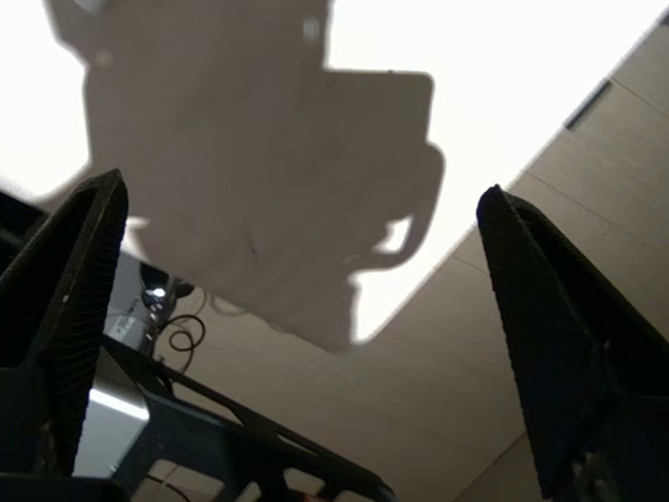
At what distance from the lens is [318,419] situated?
1.414 m

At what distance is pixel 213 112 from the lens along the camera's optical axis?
0.201 m

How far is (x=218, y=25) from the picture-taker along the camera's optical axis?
0.610 ft

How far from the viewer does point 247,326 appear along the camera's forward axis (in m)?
1.234

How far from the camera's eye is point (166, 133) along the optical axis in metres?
0.202

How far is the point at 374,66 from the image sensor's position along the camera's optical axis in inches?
7.96

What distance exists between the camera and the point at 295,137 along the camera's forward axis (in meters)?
0.211

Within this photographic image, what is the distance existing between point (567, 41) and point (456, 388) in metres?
1.286

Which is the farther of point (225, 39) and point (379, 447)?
point (379, 447)

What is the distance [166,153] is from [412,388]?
1.265 metres

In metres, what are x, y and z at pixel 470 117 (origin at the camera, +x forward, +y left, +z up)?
(0.218, -0.047, 0.047)

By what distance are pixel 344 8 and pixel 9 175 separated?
129 mm

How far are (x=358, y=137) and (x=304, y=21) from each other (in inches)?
1.77

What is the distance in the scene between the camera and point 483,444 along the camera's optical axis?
1545 mm

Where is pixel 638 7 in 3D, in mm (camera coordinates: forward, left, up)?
(208, -98, 80)

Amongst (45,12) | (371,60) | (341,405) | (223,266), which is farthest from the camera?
(341,405)

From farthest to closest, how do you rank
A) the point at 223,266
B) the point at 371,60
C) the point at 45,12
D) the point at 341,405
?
the point at 341,405, the point at 223,266, the point at 371,60, the point at 45,12

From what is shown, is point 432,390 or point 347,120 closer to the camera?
point 347,120

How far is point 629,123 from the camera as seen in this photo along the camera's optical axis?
114.8cm

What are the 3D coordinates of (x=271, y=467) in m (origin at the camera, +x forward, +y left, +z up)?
(0.444, 0.047, -0.155)

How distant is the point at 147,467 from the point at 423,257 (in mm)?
278

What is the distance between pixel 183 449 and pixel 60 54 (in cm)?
30.9

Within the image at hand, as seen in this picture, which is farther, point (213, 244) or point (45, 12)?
point (213, 244)
